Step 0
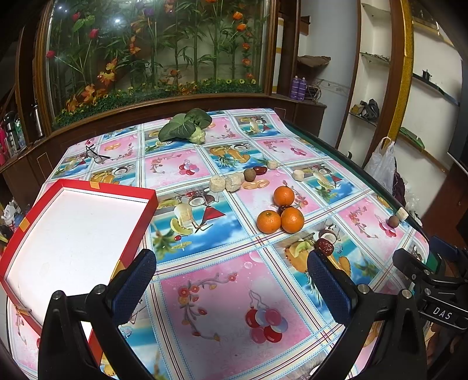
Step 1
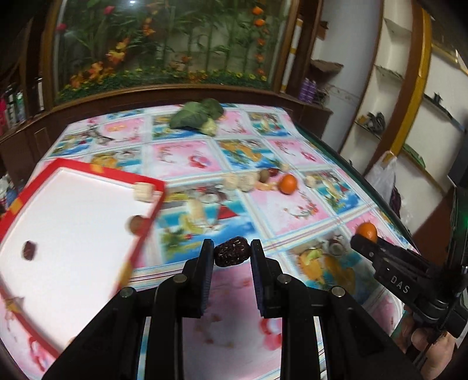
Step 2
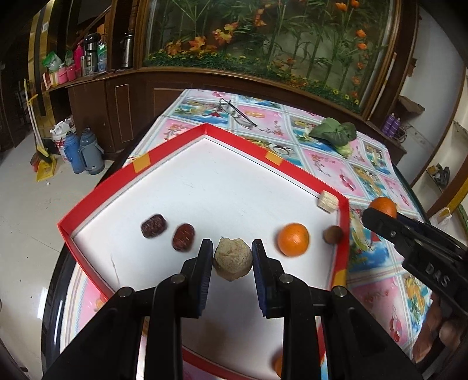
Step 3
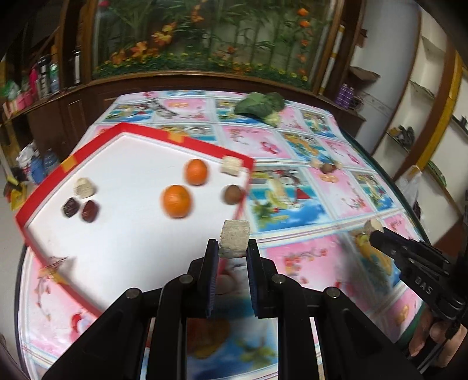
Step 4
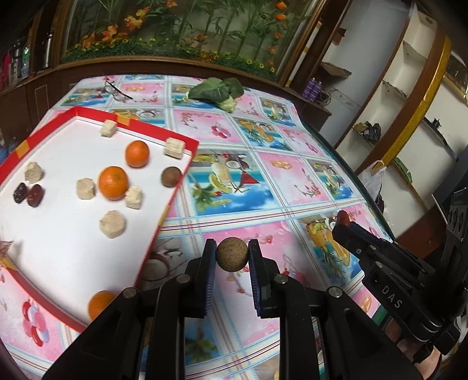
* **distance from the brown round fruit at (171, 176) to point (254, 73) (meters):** 1.308
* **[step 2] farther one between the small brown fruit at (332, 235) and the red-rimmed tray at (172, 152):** red-rimmed tray
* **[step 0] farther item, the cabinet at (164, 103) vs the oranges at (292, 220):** cabinet
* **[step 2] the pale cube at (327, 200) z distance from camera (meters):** 0.217
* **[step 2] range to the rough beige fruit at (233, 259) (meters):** 0.107
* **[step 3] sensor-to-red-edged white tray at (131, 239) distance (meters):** 0.156
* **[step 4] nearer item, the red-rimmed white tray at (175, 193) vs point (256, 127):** red-rimmed white tray at (175, 193)
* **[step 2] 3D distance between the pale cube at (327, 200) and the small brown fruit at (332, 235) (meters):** 0.052
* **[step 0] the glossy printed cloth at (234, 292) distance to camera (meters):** 0.165
